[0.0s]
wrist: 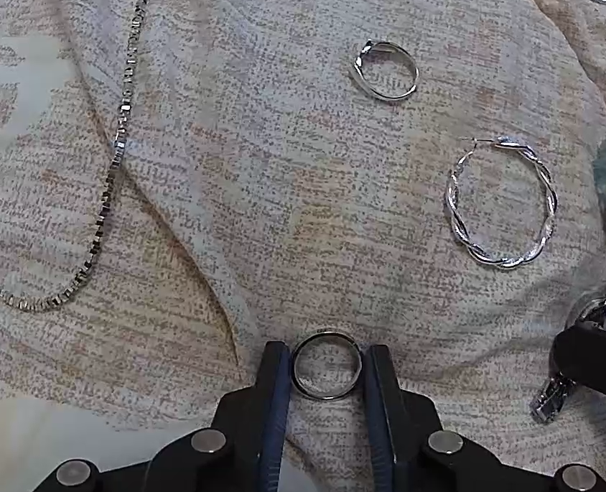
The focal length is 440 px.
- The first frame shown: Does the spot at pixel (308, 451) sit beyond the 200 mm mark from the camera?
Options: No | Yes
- No
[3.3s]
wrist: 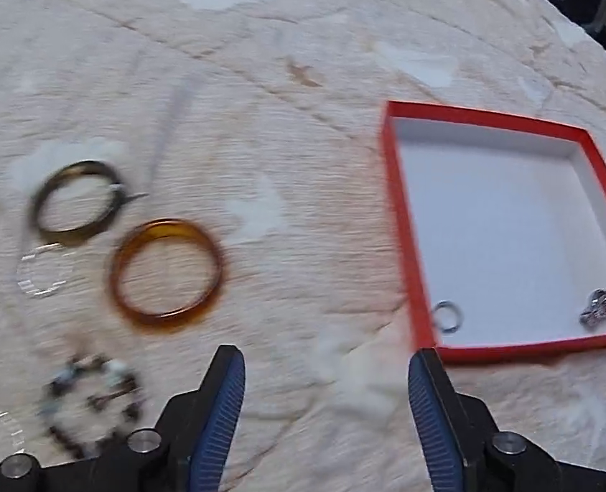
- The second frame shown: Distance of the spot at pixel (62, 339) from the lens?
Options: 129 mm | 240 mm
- 240 mm
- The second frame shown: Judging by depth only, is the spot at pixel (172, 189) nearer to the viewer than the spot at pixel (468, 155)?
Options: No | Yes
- Yes
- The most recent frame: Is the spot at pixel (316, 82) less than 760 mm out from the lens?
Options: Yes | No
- Yes
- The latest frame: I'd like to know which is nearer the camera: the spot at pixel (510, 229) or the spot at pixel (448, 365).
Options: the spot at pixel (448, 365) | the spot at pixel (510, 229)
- the spot at pixel (448, 365)
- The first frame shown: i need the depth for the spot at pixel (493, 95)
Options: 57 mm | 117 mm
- 117 mm
